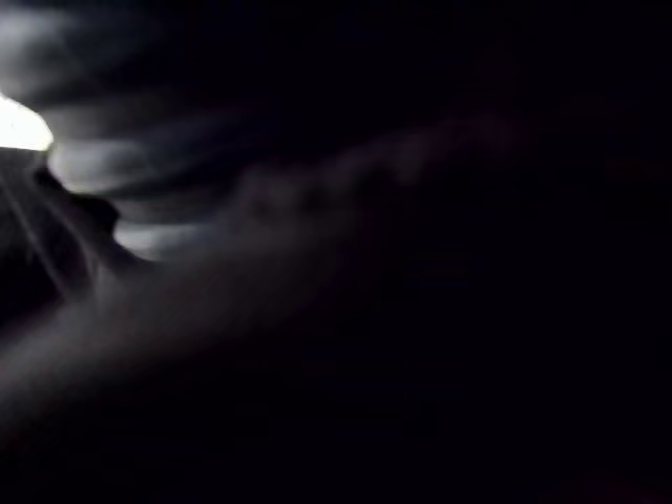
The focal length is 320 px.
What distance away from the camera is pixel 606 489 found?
3.27 inches

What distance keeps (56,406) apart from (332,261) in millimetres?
56

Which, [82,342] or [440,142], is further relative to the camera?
[440,142]

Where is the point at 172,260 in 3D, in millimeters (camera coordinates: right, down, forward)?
(-39, -1, 79)

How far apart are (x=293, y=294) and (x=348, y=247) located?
0.67 inches

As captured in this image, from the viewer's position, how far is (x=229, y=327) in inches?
2.87

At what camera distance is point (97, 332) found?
0.062m

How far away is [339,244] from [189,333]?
37 mm

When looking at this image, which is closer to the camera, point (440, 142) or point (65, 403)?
point (65, 403)

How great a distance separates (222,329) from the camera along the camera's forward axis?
7.0 cm

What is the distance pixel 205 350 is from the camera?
0.062 meters

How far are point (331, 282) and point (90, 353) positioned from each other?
48 millimetres

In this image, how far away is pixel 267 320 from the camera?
0.087 metres

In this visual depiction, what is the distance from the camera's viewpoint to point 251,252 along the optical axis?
70mm

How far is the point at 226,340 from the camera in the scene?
0.067 metres

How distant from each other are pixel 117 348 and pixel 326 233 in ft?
0.158

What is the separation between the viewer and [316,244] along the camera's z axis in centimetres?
7.2

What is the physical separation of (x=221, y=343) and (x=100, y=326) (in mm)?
24

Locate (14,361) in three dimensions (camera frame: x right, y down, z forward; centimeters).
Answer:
(-6.1, 1.9, 6.0)

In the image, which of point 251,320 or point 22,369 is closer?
point 22,369

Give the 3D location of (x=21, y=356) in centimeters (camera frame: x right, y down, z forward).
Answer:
(-5.9, 1.8, 6.0)
